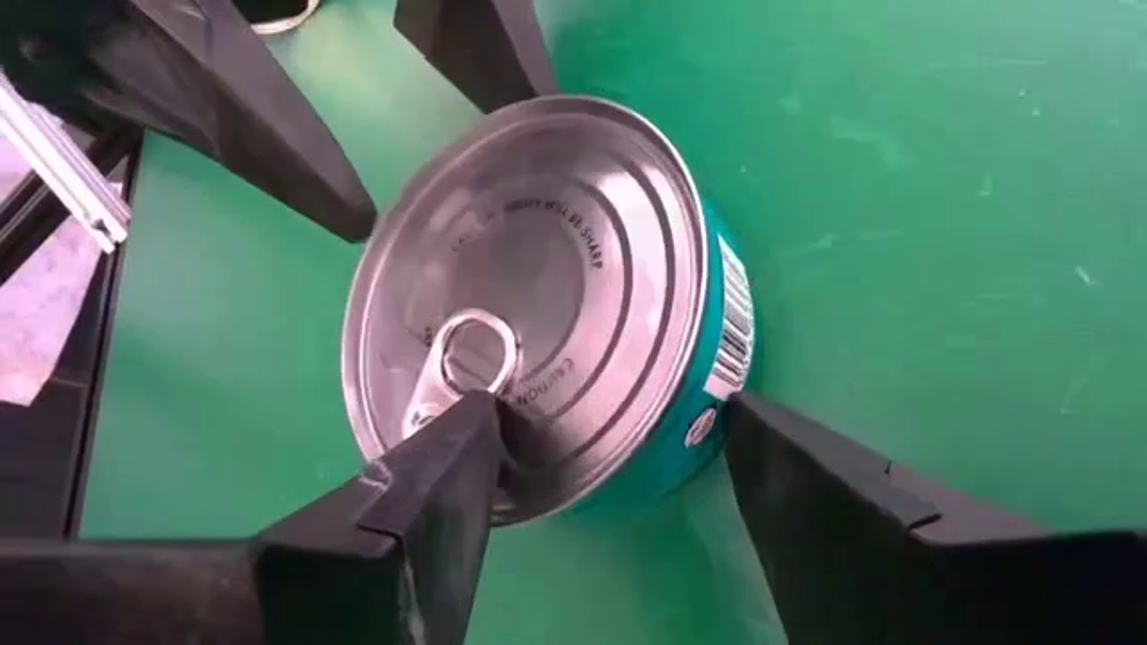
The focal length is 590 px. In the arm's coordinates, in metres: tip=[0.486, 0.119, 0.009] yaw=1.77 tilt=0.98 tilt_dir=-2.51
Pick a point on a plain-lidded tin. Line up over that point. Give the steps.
Plain-lidded tin: at (547, 230)
Going straight down, the gripper lands at: (627, 417)
Offset right in the picture ≈ -0.005 m
Offset up in the picture ≈ 0.033 m
Picture right, in the arm's axes = (cos(yaw), sin(yaw)) = (cos(1.77), sin(1.77)) = (-0.198, 0.980)
Picture up, in the arm's axes = (-sin(yaw), cos(yaw)) = (-0.980, -0.198)
Move = offset right · picture right + offset up · picture up = -0.005 · (-0.198, 0.980) + 0.033 · (-0.980, -0.198) = (-0.031, -0.011) m
Goal = tip + move = (0.486, 0.119) + (-0.031, -0.011) = (0.455, 0.108) m
Distance to move = √((-0.031)² + (-0.011)²) = 0.033 m
Lined up before moving (within 0.02 m)? 0.033 ≥ 0.02, so no
